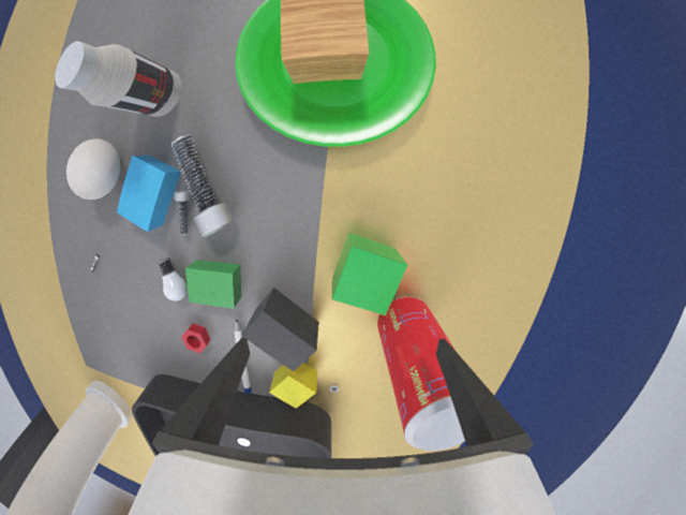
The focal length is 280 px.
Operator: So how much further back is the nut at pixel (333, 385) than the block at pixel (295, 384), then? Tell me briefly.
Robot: My estimate is 0.038 m.
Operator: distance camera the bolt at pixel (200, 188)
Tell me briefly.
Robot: About 0.196 m from the camera.
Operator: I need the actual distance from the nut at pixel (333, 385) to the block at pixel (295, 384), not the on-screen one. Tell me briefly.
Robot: The distance is about 0.055 m.
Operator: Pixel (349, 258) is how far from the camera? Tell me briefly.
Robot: Roughly 0.196 m from the viewpoint.
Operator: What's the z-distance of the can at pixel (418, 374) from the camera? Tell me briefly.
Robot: The can at pixel (418, 374) sits about 0.156 m away.
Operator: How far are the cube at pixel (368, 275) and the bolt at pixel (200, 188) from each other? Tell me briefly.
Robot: Around 0.145 m, point to point.
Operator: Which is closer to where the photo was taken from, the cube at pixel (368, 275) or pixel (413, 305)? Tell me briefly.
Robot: The cube at pixel (368, 275) is in front.
